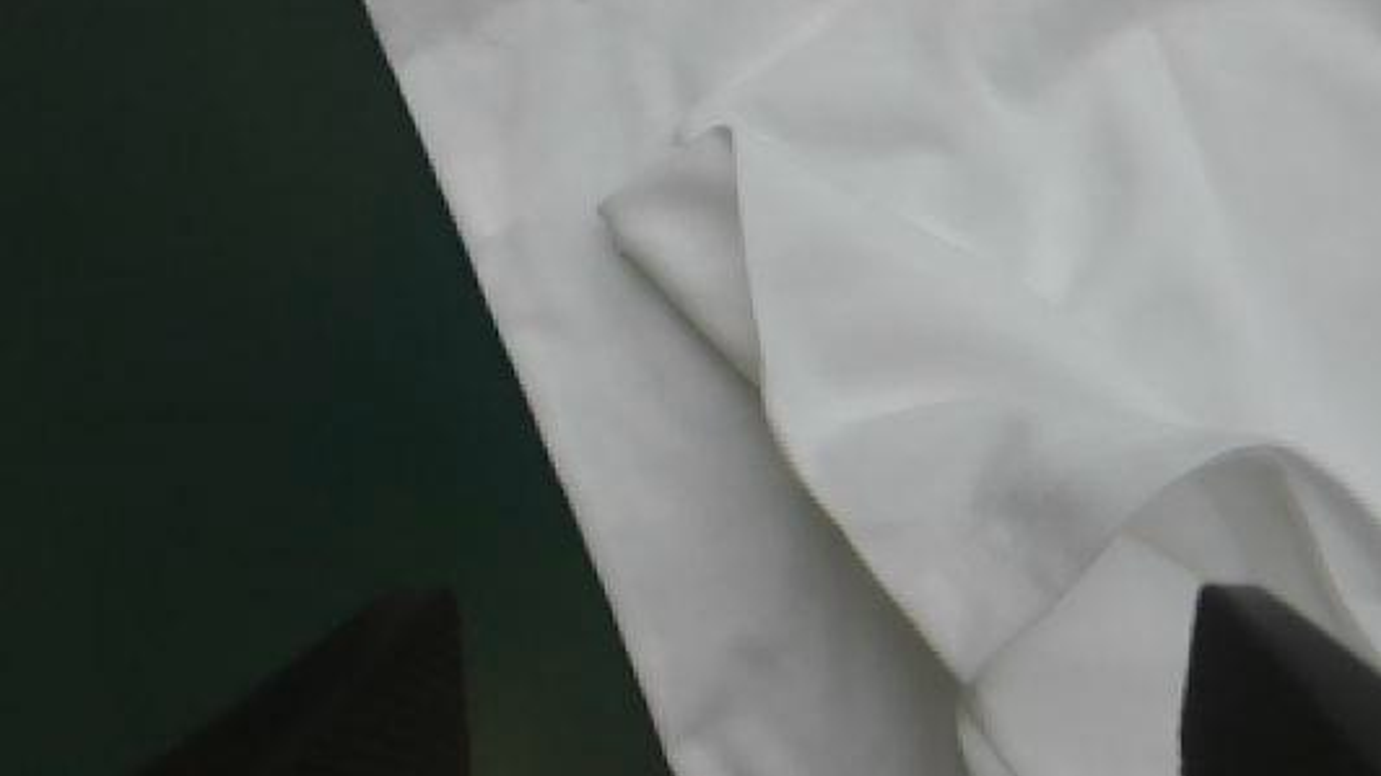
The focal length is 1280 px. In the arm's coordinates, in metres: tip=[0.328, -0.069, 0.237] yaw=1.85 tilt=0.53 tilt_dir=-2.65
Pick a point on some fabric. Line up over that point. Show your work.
Fabric: at (1146, 169)
Spot straight below the gripper: (910, 602)
Offset right in the image ~ 0.053 m
Offset up in the image ~ 0.089 m
Image right, in the arm's axes = (cos(yaw), sin(yaw)) = (cos(1.85), sin(1.85)) = (-0.276, 0.961)
Image up, in the arm's axes = (-sin(yaw), cos(yaw)) = (-0.961, -0.276)
Move = offset right * image right + offset up * image up = 0.053 * (-0.276, 0.961) + 0.089 * (-0.961, -0.276) = (-0.100, 0.026) m
New position = tip + move = (0.328, -0.069) + (-0.100, 0.026) = (0.228, -0.043) m
Length of the move = sqrt((-0.100)**2 + 0.026**2) = 0.103 m
Already lined up (within 0.02 m)? 0.103 >= 0.02, so no
